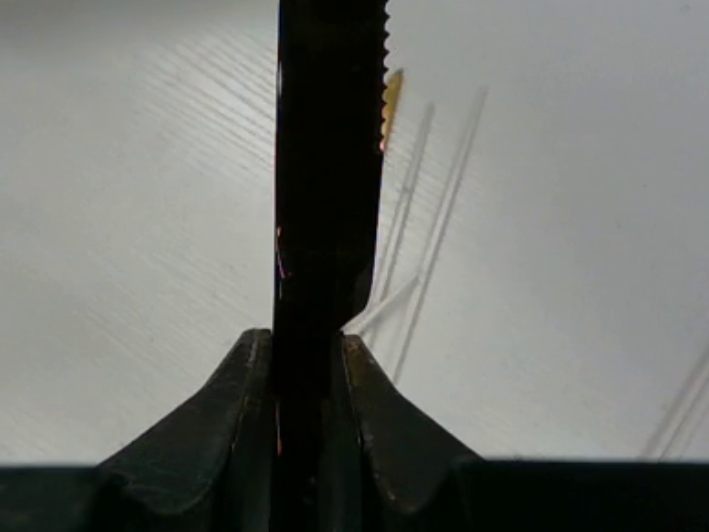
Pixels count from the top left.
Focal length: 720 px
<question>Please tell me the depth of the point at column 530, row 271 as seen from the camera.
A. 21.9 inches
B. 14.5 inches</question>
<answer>B. 14.5 inches</answer>
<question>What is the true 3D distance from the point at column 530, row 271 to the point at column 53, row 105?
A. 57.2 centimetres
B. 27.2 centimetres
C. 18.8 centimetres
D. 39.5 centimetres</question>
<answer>B. 27.2 centimetres</answer>
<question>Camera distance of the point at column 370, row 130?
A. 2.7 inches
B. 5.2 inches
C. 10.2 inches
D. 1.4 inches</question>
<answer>B. 5.2 inches</answer>
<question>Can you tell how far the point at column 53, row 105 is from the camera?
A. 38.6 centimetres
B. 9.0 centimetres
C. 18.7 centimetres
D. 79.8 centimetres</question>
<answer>A. 38.6 centimetres</answer>
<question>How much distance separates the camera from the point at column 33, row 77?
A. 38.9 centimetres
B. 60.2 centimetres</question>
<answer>A. 38.9 centimetres</answer>
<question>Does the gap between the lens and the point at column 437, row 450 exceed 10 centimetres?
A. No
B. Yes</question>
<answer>A. No</answer>
